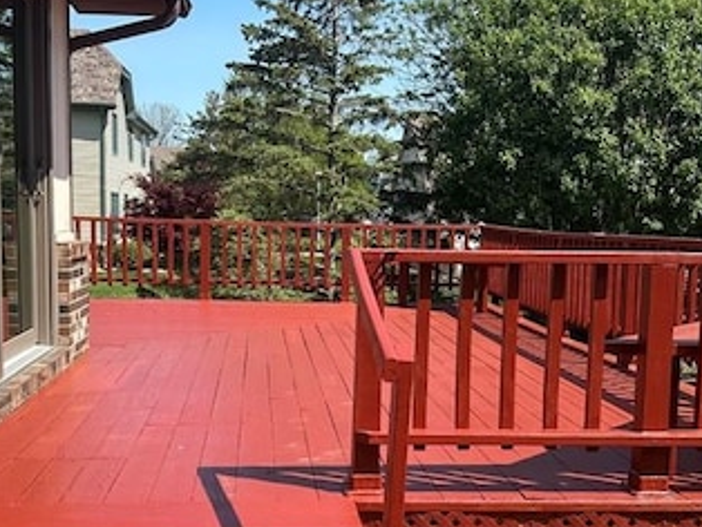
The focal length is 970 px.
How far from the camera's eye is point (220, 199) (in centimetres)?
2288

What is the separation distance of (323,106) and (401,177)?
2923 millimetres

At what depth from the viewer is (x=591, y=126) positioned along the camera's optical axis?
1491 centimetres

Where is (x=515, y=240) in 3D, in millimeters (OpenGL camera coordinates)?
(1558, 214, -9223)

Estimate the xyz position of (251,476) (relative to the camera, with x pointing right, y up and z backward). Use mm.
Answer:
(-374, -802, -3572)

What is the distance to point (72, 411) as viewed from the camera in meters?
4.63

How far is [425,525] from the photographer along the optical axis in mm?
3465

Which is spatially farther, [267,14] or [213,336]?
[267,14]

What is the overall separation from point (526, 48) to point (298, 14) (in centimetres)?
949

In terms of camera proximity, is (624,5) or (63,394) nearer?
(63,394)

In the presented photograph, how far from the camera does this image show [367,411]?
3.42 metres

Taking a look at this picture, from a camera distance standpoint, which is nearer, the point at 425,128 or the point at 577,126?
the point at 577,126

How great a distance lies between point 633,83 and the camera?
14839 millimetres

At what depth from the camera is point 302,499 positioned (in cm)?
333

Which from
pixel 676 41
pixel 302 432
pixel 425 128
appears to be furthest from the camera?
pixel 425 128

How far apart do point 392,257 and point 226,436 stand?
43.8 inches

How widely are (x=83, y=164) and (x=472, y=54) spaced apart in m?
12.9

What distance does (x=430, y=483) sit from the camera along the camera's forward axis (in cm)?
368

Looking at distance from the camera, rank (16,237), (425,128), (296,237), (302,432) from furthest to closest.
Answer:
(425,128) → (296,237) → (16,237) → (302,432)

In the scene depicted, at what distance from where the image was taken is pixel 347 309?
993 cm

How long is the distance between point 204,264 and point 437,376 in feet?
16.2

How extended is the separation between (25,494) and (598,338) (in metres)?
2.12

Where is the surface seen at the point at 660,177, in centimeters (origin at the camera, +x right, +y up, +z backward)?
(474, 130, -1499)
